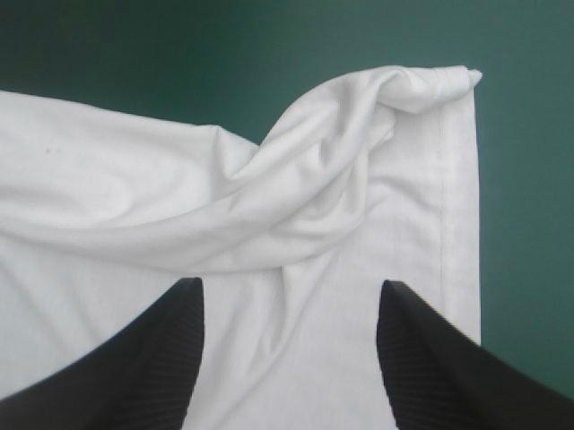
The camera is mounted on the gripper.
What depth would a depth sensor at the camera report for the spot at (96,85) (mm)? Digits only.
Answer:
312
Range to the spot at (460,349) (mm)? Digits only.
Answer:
84
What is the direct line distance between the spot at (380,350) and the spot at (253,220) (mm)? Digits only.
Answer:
161
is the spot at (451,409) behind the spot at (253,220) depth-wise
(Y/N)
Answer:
N.
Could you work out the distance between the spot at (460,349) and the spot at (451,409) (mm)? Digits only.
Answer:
14
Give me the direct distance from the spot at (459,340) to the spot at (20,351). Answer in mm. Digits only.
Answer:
320
